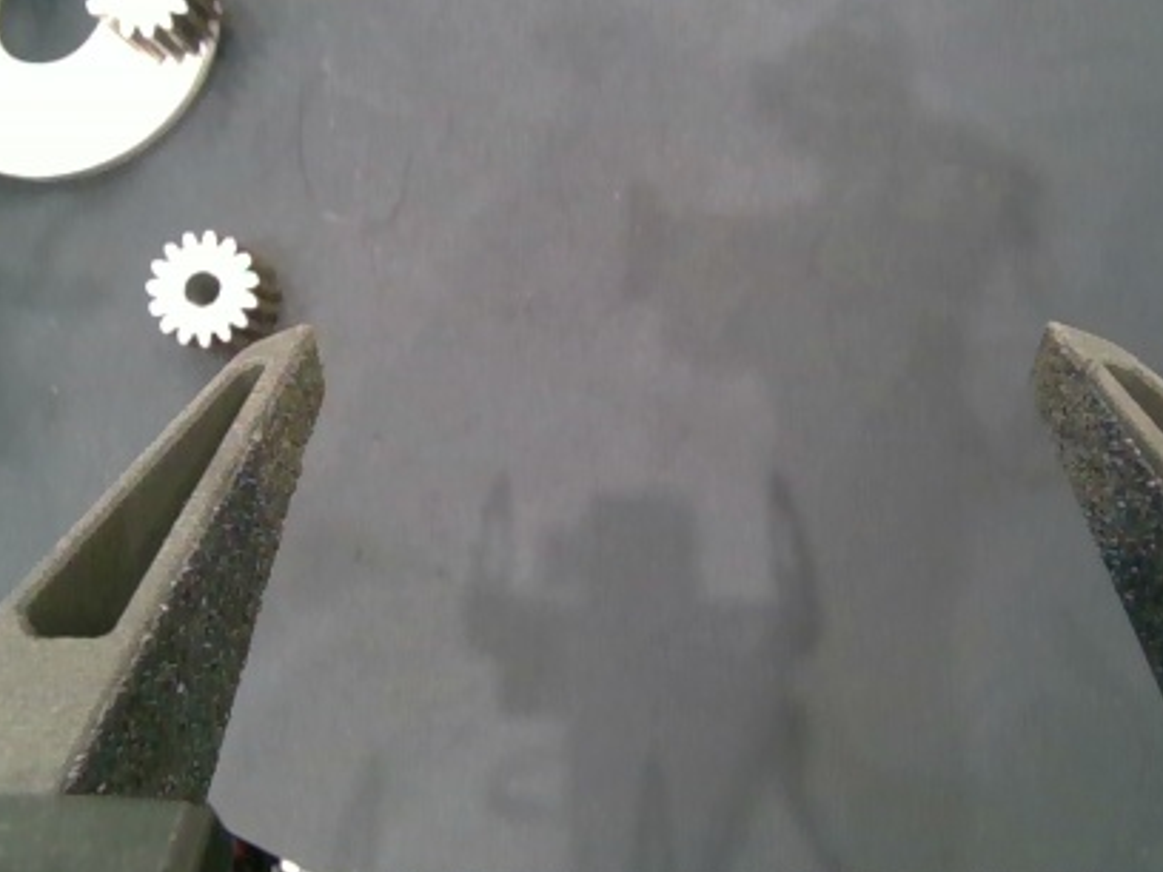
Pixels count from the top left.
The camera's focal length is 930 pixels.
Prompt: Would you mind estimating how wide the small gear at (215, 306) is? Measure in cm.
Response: 4.3 cm

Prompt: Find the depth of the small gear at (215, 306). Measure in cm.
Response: 34.1 cm

